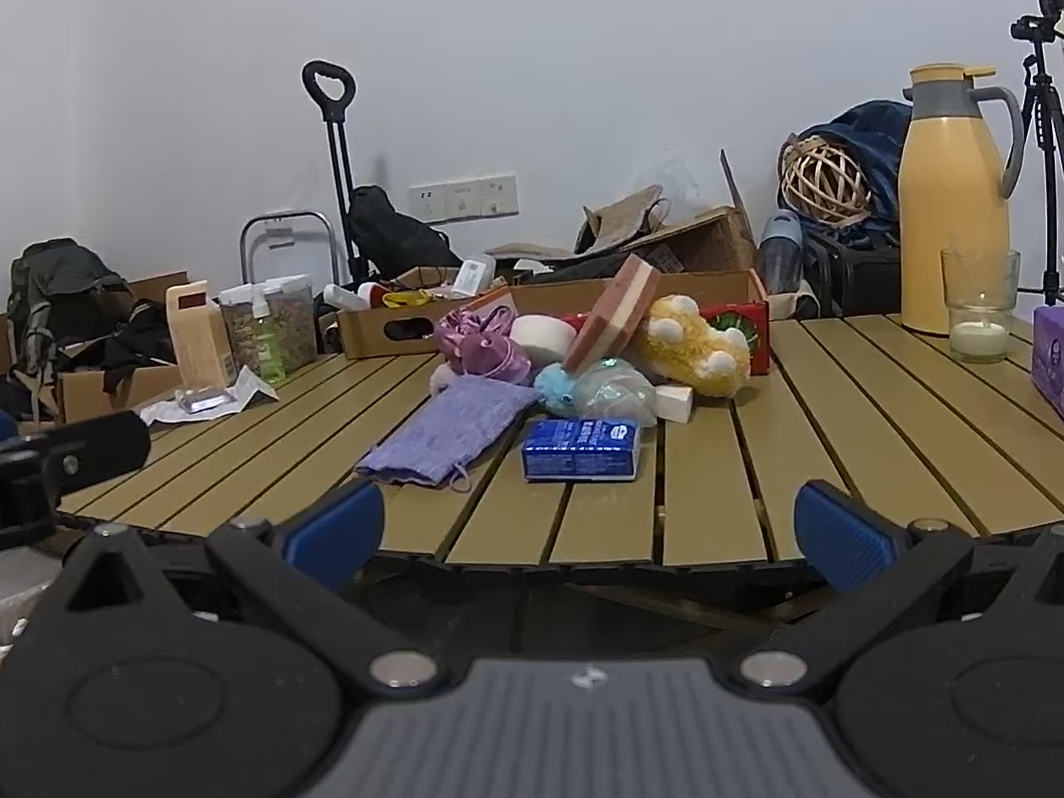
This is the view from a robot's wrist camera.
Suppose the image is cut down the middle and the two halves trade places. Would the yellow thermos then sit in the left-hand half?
yes
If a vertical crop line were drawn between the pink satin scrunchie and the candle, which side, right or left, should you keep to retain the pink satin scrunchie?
left
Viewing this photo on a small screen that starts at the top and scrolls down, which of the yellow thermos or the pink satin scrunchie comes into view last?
the pink satin scrunchie
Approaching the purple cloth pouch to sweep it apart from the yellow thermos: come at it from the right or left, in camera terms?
right
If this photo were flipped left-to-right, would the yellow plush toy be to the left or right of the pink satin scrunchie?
left
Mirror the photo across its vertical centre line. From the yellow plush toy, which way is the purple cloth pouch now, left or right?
right
